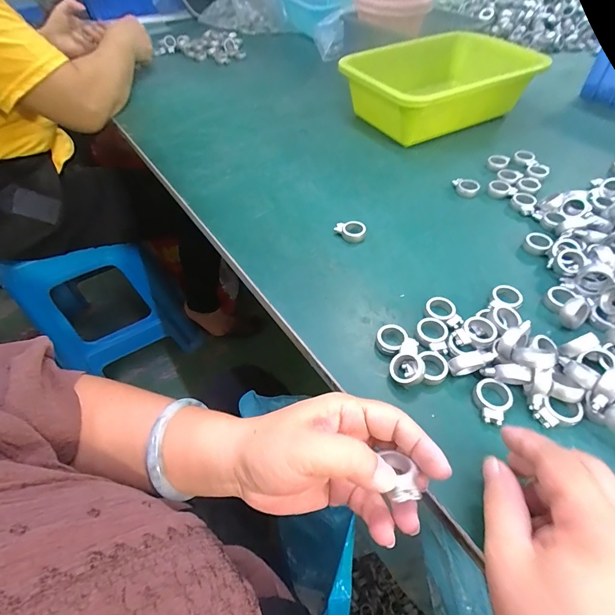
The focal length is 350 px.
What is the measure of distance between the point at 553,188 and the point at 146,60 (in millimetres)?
790

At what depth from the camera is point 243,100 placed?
0.631 metres

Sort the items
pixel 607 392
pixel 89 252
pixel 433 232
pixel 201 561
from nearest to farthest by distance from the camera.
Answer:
pixel 201 561
pixel 607 392
pixel 433 232
pixel 89 252

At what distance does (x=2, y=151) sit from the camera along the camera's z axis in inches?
23.77

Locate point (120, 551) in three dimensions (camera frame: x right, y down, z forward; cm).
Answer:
(-8.9, 11.6, 16.9)

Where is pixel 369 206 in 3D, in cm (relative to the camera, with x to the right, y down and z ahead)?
(7.5, -12.2, 42.5)

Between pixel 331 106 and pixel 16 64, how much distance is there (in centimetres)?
45.9

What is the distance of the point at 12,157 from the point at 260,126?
446mm

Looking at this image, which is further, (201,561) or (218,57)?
(218,57)

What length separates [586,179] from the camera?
0.447 meters

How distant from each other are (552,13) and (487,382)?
0.912 m

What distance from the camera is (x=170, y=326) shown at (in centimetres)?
105.1

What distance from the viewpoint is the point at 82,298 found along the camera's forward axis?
1226 mm

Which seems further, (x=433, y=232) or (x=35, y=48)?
(x=35, y=48)

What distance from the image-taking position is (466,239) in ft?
1.283

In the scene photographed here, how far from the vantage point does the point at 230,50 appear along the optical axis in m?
0.807

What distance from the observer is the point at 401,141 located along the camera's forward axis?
51.3cm

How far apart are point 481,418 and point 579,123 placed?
0.559 metres

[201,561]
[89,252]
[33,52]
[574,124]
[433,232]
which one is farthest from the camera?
[89,252]

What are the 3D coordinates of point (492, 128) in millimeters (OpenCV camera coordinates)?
(286, -278, 549)

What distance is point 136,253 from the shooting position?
825 millimetres

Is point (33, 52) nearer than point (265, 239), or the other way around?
point (265, 239)

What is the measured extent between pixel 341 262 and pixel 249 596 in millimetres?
283
